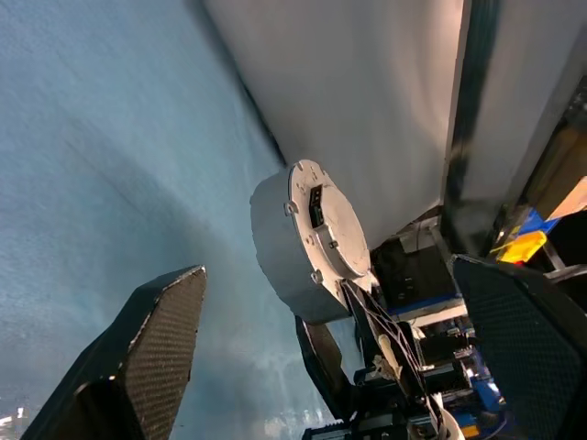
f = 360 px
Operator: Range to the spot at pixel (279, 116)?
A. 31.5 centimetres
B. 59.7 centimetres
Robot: B
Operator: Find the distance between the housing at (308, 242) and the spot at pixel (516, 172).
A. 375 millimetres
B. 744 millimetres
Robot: B
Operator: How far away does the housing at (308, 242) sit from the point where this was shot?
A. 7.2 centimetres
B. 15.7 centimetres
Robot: B
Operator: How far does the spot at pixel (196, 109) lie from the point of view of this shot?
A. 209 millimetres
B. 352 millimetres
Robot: B
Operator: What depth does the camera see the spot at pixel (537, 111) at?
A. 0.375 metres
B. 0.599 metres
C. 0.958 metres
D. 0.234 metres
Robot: B
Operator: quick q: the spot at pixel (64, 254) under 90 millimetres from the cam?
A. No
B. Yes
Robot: A
